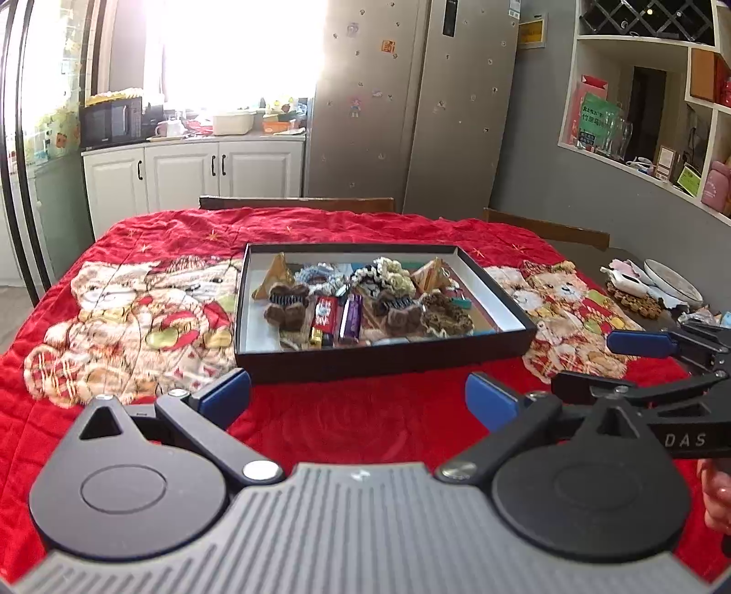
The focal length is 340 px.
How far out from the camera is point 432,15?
1092mm

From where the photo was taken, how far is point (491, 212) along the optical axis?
829 mm

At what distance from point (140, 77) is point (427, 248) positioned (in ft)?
7.352

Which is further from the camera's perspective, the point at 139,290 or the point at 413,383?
the point at 139,290

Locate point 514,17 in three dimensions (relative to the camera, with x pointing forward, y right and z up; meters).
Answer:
(1.112, 0.733, 1.314)

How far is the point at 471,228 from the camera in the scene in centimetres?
70.9

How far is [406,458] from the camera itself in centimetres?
24.5

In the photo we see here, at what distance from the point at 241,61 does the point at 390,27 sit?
1148 millimetres

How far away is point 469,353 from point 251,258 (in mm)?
304

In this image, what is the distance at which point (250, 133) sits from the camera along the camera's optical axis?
5.487ft

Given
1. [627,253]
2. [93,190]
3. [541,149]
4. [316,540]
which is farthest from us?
[93,190]

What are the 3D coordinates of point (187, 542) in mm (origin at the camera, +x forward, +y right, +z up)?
(38, -28, -40)

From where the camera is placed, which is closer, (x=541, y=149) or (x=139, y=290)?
(x=139, y=290)

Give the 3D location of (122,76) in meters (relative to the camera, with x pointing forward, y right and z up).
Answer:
(1.459, -1.563, 1.399)

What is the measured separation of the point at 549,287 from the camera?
20.46 inches

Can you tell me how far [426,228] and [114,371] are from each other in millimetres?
592

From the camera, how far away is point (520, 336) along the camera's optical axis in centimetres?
34.5

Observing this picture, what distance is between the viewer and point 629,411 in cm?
7.1

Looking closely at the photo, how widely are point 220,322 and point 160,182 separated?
5.523 feet

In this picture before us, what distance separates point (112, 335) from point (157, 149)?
1.661 metres

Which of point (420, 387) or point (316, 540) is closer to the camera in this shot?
point (316, 540)

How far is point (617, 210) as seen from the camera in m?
0.925

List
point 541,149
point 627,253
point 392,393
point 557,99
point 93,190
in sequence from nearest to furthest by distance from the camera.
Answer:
1. point 392,393
2. point 627,253
3. point 557,99
4. point 541,149
5. point 93,190
